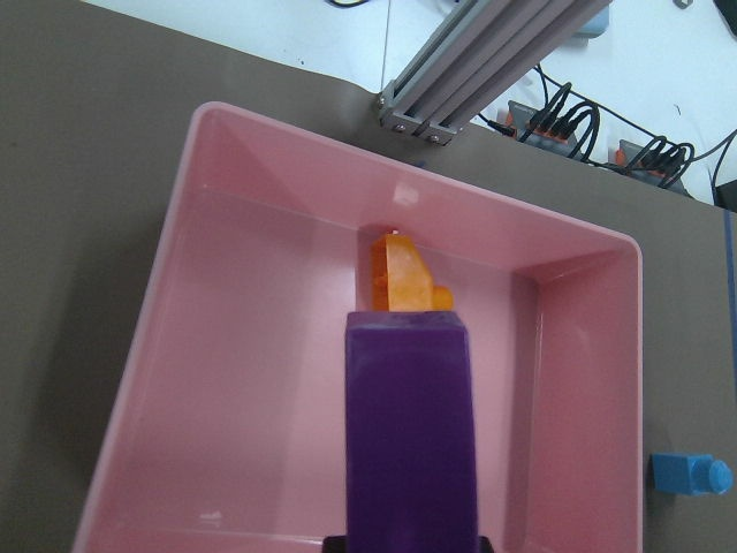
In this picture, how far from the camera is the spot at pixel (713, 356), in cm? 55.2 cm.
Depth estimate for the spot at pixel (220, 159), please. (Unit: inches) 13.4 in.
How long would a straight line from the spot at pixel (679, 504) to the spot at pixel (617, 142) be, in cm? 45.3 cm.
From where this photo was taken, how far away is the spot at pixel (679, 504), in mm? 494 mm.
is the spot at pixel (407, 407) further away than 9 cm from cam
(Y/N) Y.
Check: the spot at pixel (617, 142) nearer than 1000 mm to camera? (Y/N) Y.
